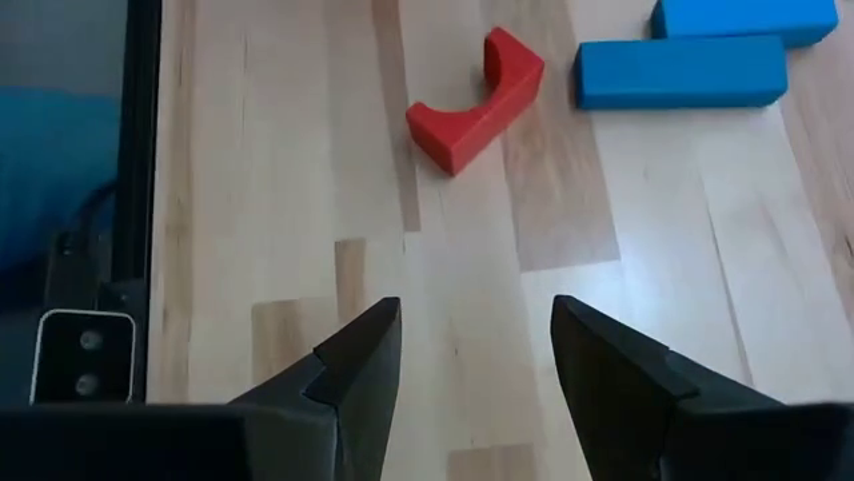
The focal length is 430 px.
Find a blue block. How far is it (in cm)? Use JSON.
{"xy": [686, 72], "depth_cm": 19.7}
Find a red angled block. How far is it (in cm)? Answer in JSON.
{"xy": [451, 134], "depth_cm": 18.7}
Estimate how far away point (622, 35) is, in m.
0.22
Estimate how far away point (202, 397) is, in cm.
20.3
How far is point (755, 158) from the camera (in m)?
0.20
